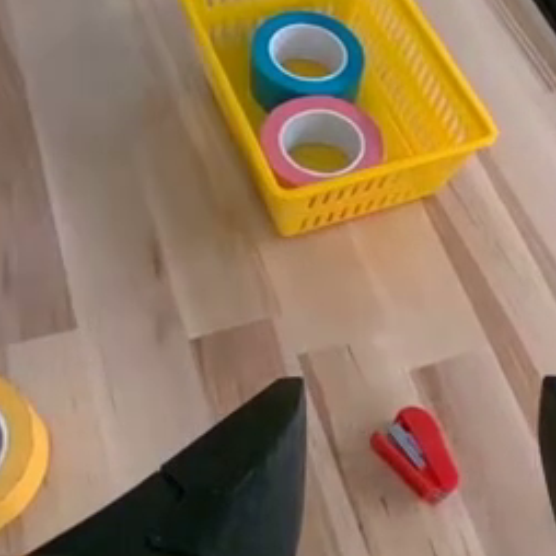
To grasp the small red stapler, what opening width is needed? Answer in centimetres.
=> 2.4
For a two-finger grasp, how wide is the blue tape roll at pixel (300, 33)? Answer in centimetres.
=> 5.8
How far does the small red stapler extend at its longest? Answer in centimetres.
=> 3.6
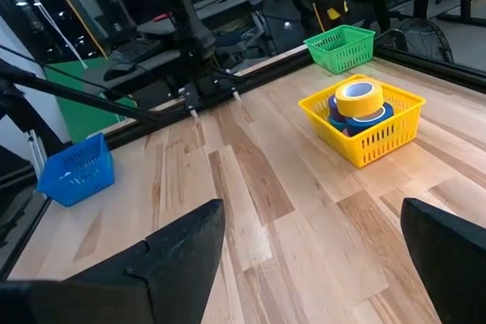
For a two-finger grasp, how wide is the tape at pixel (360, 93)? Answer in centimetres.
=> 5.7
